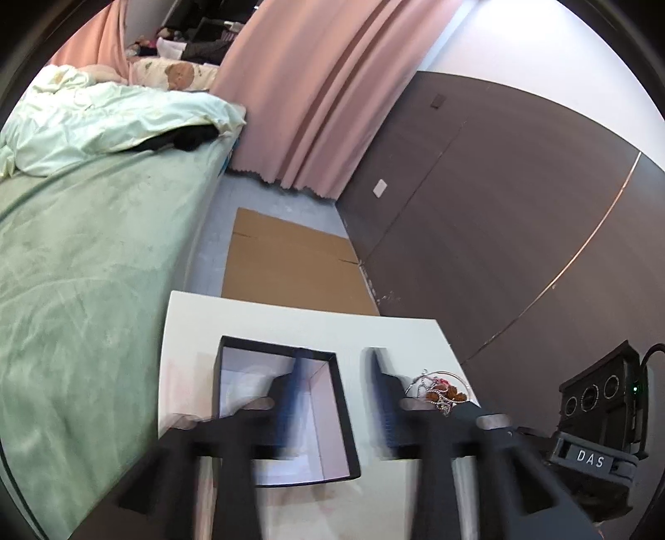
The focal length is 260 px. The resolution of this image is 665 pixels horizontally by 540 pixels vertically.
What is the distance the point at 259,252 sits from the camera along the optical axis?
1058 millimetres

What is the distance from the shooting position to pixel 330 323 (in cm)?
33.4

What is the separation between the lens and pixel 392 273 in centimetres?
112.4

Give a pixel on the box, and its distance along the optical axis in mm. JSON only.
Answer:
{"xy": [344, 432], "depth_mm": 184}

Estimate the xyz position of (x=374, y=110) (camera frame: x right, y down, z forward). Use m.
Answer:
(0.236, -1.062, 1.244)

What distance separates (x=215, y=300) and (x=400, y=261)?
0.935m

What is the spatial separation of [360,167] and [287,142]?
52.3 cm

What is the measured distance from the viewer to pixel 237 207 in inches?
48.00

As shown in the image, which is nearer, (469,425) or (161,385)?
(469,425)

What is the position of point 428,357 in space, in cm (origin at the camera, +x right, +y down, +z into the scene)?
(14.9, 11.0, 37.8)

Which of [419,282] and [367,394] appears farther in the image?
[419,282]

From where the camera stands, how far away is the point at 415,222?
105.0 cm

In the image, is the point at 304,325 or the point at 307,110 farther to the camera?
the point at 307,110

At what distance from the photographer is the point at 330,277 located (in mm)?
1172

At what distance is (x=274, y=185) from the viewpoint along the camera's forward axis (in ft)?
5.178

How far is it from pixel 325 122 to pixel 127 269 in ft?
4.692

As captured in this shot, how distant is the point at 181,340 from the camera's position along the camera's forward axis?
21.4cm

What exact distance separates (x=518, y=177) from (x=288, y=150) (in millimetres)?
1232
